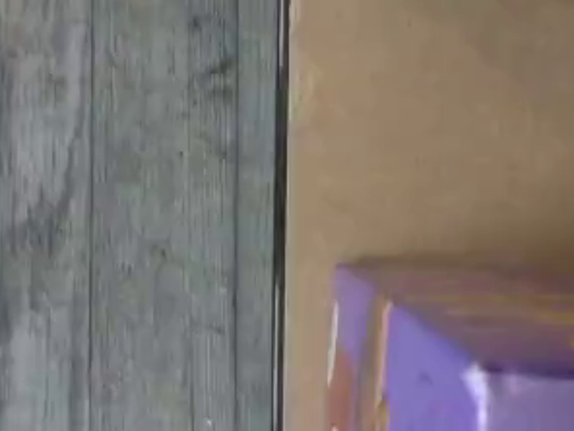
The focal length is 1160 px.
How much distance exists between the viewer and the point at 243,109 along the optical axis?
0.38 meters

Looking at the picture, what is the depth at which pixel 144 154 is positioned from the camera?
0.38m

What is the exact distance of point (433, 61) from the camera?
313mm

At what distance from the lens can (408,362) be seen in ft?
0.52

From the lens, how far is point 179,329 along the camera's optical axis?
381mm

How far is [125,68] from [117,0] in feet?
0.07

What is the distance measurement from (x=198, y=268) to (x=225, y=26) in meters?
0.08

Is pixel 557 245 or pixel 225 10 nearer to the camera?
pixel 557 245

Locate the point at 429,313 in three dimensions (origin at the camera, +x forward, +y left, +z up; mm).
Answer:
(166, -20, -14)

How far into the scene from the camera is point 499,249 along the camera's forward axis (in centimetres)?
31.4

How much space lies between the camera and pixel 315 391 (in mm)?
310

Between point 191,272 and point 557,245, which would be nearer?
point 557,245

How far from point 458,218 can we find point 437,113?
0.094ft

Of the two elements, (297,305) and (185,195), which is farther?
(185,195)

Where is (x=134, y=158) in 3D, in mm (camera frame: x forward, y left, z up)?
(380, 50, 19)

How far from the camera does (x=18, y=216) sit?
379 millimetres

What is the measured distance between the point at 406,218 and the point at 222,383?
0.10m

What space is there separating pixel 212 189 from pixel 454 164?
9.7 cm

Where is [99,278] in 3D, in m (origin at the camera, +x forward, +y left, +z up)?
(0.380, 0.061, -0.020)

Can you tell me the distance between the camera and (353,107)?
1.028 feet

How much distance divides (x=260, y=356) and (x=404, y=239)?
89 millimetres
